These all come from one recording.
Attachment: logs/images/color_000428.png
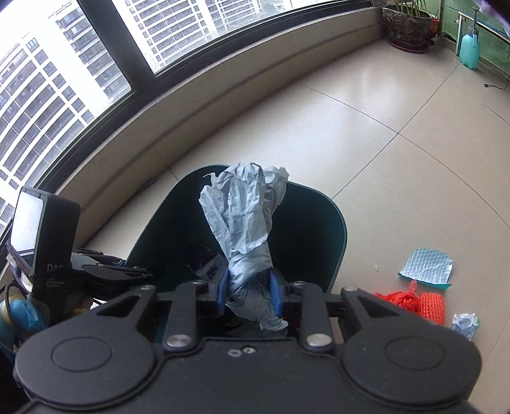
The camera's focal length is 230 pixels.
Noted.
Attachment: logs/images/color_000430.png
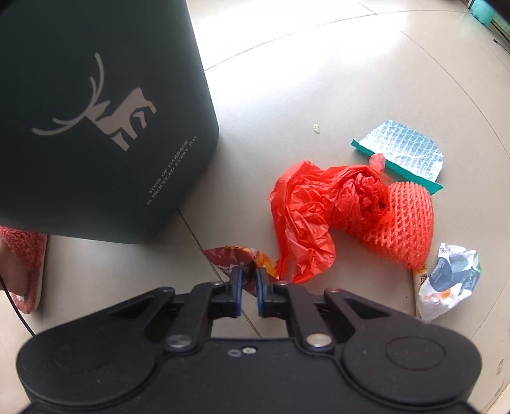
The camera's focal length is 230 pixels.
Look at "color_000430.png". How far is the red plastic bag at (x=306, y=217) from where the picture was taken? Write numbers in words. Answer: Two hundred twenty-four millimetres
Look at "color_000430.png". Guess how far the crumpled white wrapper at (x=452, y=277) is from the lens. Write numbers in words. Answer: One hundred ninety-five millimetres
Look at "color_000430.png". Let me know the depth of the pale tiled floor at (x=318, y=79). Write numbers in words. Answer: Three hundred one millimetres
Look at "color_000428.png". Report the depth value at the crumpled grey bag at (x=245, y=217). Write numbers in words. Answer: One hundred twenty-eight millimetres
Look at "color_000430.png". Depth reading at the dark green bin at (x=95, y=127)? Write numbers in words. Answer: One hundred seven millimetres
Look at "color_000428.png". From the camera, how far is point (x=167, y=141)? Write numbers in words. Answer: Seven hundred millimetres
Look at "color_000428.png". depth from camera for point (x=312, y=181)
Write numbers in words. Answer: Five hundred seventy-one millimetres
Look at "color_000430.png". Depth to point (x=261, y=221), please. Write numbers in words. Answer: Two hundred sixty-six millimetres
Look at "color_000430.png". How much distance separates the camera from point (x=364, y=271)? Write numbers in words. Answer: Two hundred forty-three millimetres
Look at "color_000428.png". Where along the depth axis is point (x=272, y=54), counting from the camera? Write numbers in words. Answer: Six hundred ninety-three millimetres
